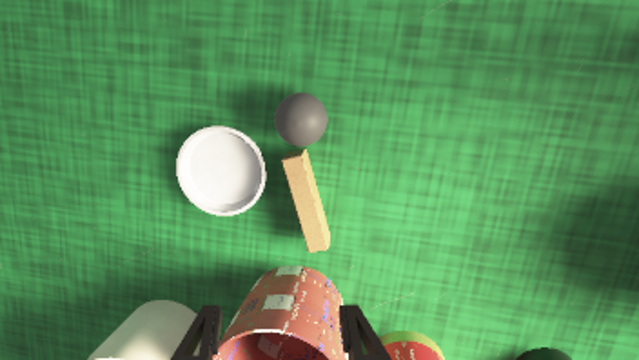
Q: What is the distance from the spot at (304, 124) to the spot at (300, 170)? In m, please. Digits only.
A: 0.04
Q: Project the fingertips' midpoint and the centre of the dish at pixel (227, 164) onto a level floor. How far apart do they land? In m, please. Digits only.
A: 0.09
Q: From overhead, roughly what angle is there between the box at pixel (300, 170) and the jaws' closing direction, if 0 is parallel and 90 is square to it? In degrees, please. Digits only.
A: 74
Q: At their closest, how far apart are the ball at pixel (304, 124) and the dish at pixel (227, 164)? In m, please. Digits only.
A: 0.02
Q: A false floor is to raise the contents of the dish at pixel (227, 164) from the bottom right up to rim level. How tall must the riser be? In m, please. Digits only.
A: 0.01
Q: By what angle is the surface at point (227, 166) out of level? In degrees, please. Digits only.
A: 0
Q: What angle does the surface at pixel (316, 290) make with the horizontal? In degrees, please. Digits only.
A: 85
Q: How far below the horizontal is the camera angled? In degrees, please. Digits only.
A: 74
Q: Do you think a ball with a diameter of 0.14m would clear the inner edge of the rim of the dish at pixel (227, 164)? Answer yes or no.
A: No.
